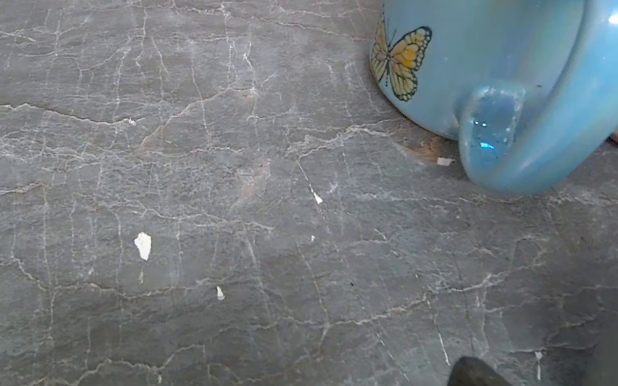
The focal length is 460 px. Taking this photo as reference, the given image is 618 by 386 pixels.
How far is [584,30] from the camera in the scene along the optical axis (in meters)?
0.115

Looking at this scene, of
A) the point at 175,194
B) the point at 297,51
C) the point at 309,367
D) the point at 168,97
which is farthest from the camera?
the point at 297,51

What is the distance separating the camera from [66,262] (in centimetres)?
16.1

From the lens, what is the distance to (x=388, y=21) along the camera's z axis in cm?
19.4

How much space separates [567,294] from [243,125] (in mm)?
135

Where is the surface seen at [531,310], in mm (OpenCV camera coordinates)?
(75, 37, 184)

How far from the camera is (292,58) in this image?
0.743 ft

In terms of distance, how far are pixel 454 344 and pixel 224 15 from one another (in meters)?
0.177

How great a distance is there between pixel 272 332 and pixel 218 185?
5.8cm

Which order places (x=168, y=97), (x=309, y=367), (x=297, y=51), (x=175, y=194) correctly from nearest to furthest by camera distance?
(x=309, y=367) → (x=175, y=194) → (x=168, y=97) → (x=297, y=51)

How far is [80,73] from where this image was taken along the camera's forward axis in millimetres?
203

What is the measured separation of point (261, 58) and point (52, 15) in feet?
0.385

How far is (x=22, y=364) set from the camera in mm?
143

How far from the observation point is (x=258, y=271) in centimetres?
17.2

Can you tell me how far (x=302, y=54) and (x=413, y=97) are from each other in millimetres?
61

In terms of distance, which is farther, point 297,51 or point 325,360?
point 297,51

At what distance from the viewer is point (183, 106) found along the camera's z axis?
0.203 metres

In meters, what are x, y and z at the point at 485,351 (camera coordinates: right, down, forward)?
(0.056, 0.048, 0.174)

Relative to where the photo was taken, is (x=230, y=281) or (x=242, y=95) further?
(x=242, y=95)

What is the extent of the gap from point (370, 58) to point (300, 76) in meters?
0.035

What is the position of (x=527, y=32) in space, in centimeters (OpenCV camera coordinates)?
(6.7, -4.9, 15.6)

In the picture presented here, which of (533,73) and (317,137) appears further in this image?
(317,137)

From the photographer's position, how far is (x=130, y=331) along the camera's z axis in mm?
154
